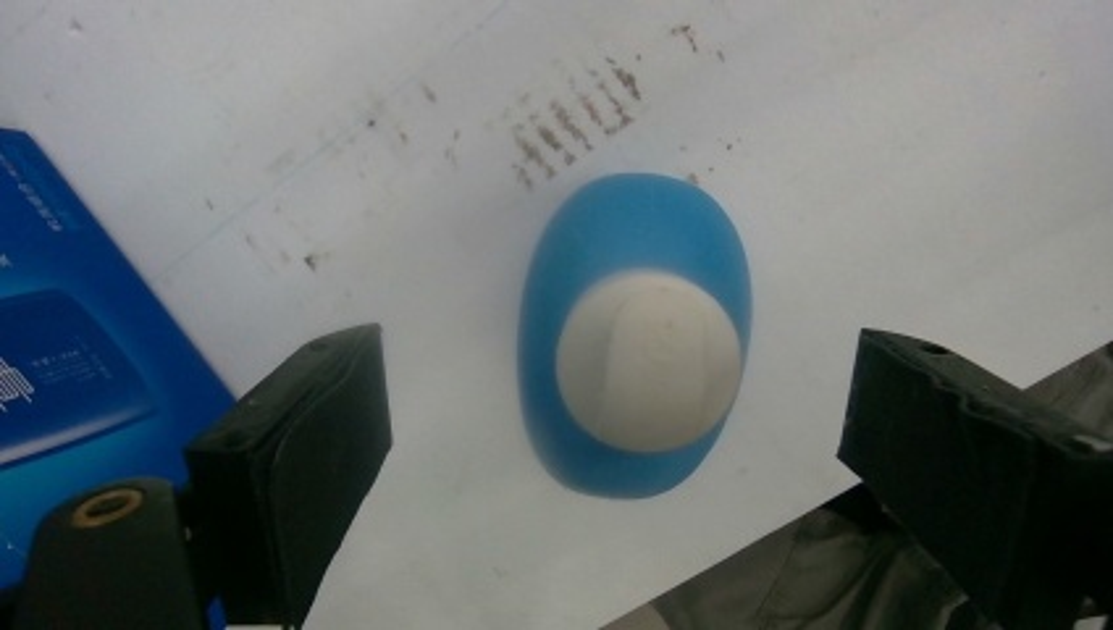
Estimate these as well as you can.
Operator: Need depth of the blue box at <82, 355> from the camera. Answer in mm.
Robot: 239 millimeters
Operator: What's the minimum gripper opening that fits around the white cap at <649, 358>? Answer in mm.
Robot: 31 millimeters
